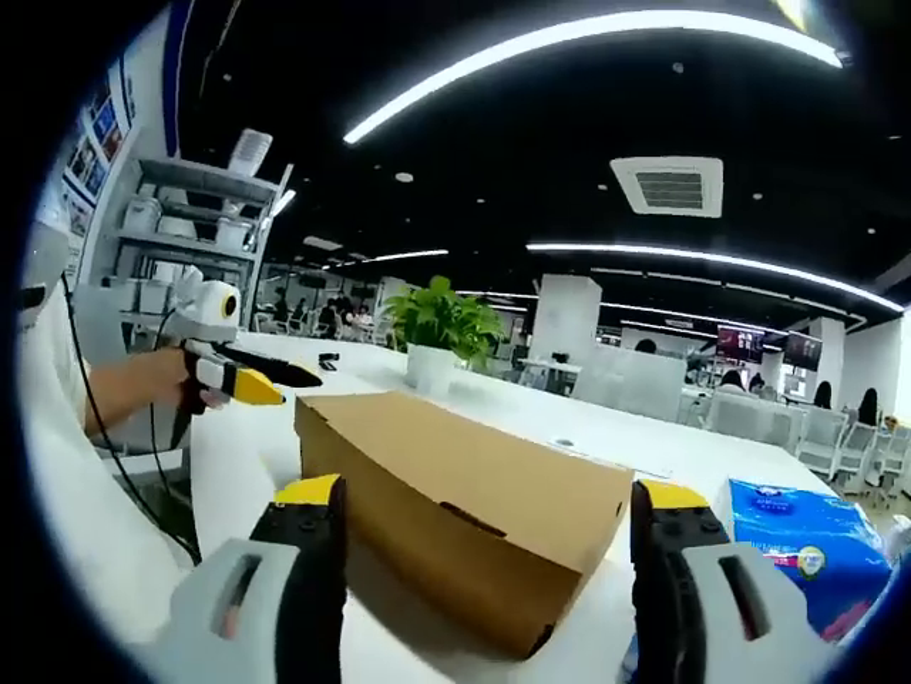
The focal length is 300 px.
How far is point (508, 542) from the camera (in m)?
0.12
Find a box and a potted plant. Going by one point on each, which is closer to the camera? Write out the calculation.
Box: pixel (498, 523), depth ≈ 13.1 cm
Potted plant: pixel (444, 327), depth ≈ 81.5 cm
Depths: 13.1 < 81.5
Closer to the camera: box
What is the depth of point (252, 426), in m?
0.33
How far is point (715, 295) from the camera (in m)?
4.31
